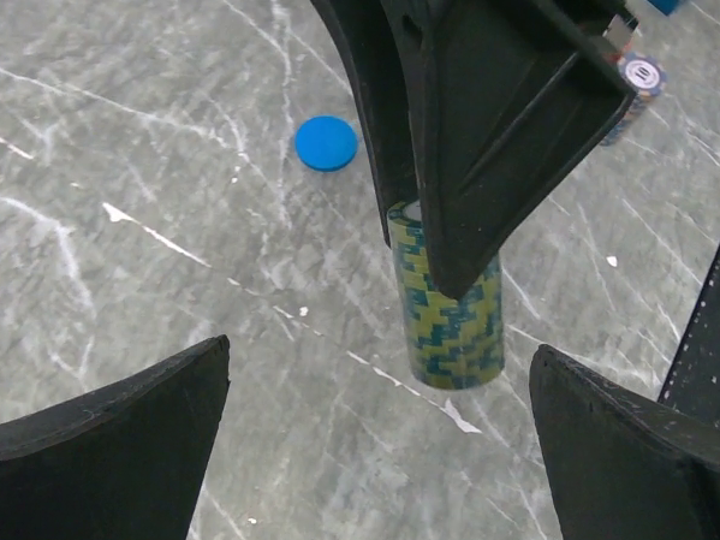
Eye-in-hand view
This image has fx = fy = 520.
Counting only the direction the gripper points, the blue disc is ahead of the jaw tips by 28.2 centimetres.
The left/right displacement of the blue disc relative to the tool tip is 5.8 centimetres to the left.
